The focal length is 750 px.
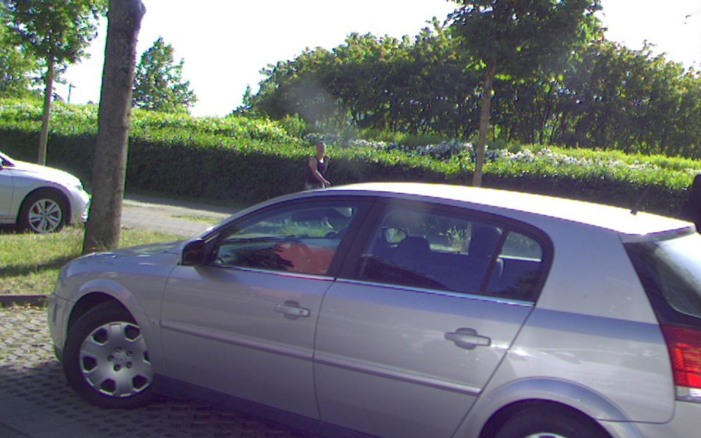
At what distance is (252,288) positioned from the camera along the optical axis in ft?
13.3

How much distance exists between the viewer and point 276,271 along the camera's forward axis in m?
4.37

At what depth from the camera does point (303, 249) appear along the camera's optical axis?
4.37 meters

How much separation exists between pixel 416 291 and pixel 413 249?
208 millimetres

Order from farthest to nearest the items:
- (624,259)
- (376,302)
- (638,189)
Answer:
(638,189) → (376,302) → (624,259)

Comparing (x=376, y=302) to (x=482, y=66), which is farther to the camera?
(x=482, y=66)

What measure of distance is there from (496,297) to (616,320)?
0.56 m

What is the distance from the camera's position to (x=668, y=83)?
3032 cm

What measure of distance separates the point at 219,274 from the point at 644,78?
28.6 metres

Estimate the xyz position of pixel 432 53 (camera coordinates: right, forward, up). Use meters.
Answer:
(3.45, 31.19, 6.62)

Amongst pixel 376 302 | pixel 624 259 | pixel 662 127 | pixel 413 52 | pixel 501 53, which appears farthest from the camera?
pixel 413 52

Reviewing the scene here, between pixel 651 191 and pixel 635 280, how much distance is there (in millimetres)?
11189

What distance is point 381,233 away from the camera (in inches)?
150

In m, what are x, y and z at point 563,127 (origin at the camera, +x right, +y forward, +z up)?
(9.51, 32.60, 3.94)

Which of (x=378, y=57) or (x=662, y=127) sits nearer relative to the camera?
(x=662, y=127)

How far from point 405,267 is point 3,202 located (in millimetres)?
8232

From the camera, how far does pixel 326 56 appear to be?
110ft

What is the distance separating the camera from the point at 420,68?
1199 inches

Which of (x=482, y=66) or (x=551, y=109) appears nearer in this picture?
(x=482, y=66)

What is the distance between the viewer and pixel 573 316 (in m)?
3.09

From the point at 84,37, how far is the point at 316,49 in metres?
21.1

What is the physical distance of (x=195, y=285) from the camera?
167 inches

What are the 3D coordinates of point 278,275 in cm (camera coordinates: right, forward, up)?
(-34, 399, -28)
